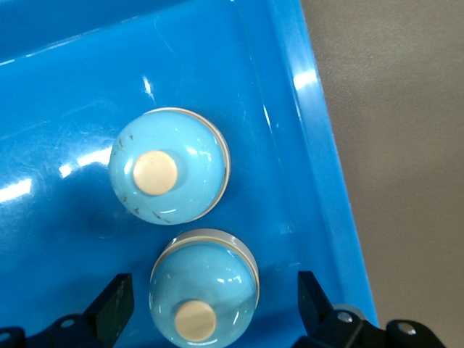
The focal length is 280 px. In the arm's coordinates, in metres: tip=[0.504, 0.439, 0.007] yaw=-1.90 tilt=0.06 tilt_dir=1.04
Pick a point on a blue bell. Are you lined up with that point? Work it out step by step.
Blue bell: pixel (204, 286)
Spot straight below the gripper: (215, 277)
Gap right in the picture ≈ -0.002 m
Gap up in the picture ≈ 0.010 m (as if seen from straight overhead; perspective puts the point's pixel below the landing spot)
Picture right, in the arm's axes = (cos(yaw), sin(yaw)) = (cos(-1.90), sin(-1.90)) = (-0.323, -0.946)
Picture up, in the arm's axes = (-sin(yaw), cos(yaw)) = (0.946, -0.323)
Move = gap right × picture right + gap up × picture up = -0.002 × (-0.323, -0.946) + 0.010 × (0.946, -0.323) = (0.010, -0.001) m
Goal = tip + move = (0.504, 0.439) + (0.010, -0.001) = (0.514, 0.438) m
Length of the move = √(0.010² + (-0.001)²) = 0.010 m
Lined up (within 0.02 m)? 0.010 < 0.02, so yes
